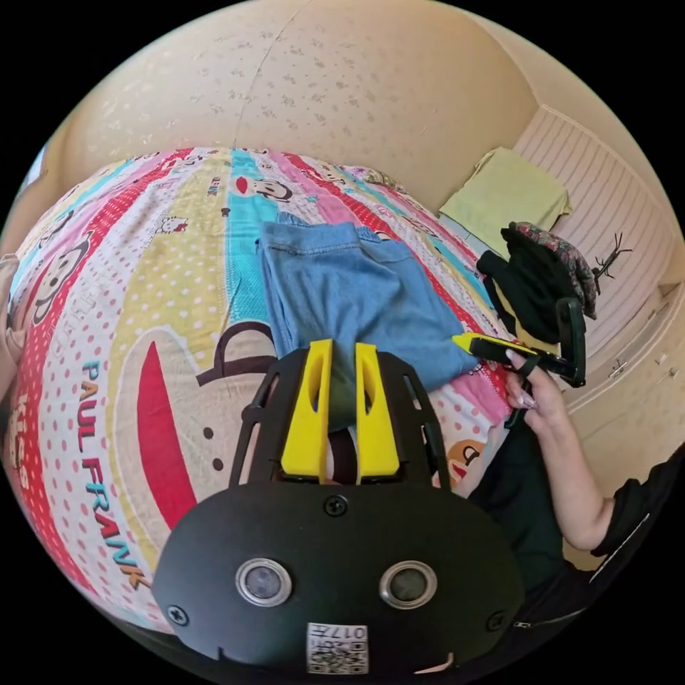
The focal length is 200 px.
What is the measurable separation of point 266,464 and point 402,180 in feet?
8.209

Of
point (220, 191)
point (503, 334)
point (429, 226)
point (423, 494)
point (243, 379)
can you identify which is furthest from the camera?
point (429, 226)

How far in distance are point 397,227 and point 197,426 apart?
804 millimetres

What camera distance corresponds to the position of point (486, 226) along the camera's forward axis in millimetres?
1742

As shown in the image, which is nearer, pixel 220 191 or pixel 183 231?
pixel 183 231

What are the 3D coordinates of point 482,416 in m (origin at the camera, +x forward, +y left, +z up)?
(0.231, -0.191, -0.091)

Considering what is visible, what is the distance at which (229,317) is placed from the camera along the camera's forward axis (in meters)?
0.200

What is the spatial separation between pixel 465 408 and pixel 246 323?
0.295 meters

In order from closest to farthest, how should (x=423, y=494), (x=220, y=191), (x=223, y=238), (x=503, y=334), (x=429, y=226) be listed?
(x=423, y=494)
(x=223, y=238)
(x=220, y=191)
(x=503, y=334)
(x=429, y=226)

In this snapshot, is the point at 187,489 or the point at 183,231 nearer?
the point at 187,489

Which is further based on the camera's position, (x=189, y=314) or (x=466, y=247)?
(x=466, y=247)

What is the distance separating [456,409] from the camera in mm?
236

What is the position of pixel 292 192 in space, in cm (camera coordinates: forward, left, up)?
(53.1, 17.1, 52.1)

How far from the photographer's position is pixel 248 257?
0.270 m

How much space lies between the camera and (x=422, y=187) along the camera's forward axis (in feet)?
5.813

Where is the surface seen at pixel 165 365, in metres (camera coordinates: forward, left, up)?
(0.140, 0.163, -0.014)

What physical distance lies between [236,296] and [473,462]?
356 mm

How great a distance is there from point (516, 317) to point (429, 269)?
0.384m

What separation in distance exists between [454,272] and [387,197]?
86.0 centimetres

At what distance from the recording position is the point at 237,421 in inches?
5.75

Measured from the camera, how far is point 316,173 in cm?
87.4

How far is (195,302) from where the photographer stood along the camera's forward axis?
0.625 feet

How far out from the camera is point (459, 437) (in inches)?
8.38
